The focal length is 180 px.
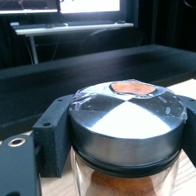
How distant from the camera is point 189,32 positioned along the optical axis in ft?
4.198

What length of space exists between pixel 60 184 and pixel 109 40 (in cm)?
76.0

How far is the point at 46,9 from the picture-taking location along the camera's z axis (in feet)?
5.498

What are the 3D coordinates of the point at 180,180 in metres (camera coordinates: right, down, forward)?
(0.100, 0.101, 0.211)

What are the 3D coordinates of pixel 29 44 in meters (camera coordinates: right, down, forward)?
(-0.713, -0.562, 1.892)

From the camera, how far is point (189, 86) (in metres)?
0.454

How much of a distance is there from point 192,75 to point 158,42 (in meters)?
1.383

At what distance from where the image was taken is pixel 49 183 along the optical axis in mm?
215

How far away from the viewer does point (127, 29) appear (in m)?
0.867

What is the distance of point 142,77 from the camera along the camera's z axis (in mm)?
229

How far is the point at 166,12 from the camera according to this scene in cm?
135.1

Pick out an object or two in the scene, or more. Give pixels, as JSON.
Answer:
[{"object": "lid", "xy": [128, 122]}]

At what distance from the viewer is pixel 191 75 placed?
239mm
